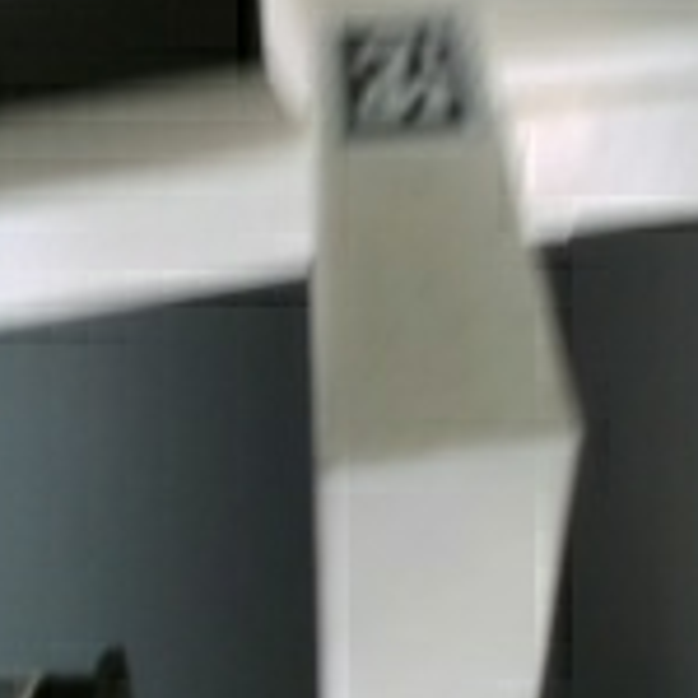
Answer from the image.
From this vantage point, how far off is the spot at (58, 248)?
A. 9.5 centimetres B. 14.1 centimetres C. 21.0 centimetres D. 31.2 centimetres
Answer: C
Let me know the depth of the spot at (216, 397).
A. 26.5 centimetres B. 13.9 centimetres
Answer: A
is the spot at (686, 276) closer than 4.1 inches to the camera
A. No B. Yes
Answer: A
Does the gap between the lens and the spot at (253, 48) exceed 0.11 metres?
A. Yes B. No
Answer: A
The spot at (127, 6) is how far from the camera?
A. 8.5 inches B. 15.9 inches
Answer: A
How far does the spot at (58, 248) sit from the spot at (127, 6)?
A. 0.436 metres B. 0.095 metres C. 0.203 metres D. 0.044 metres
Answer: D
